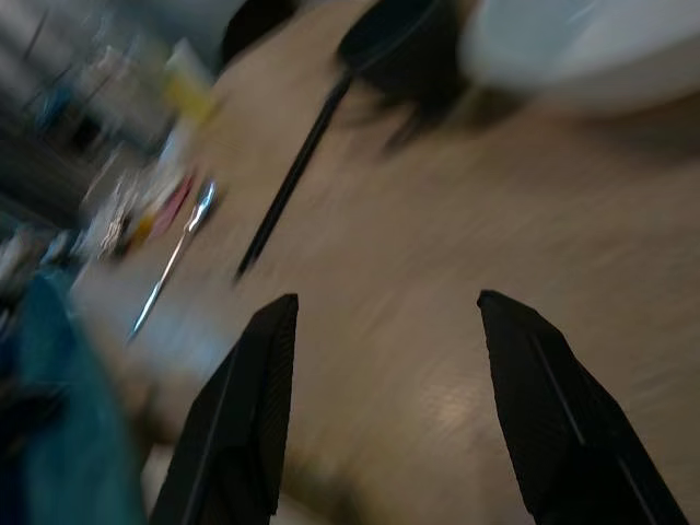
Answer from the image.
The spot at pixel column 444, row 247 is at a depth of 20.2 cm.
The spot at pixel column 342, row 489 is at a depth of 15.7 cm.
The spot at pixel column 233, row 386 is at a depth of 7.2 cm.
The spot at pixel column 463, row 132 is at a depth of 25.4 cm.
